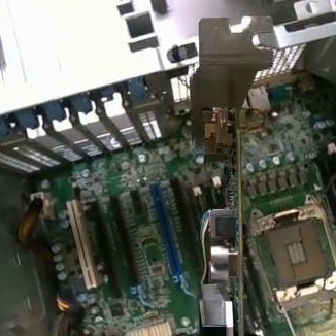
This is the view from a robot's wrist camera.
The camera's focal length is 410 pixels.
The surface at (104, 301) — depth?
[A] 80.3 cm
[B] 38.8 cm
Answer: [B]
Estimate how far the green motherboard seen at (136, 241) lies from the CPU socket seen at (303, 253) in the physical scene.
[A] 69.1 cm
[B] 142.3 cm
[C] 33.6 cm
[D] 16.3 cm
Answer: [D]
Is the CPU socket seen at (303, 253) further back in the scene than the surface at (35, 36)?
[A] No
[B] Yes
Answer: [A]
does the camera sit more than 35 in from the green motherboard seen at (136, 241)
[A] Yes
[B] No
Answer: [B]
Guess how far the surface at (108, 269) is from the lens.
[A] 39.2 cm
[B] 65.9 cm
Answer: [A]
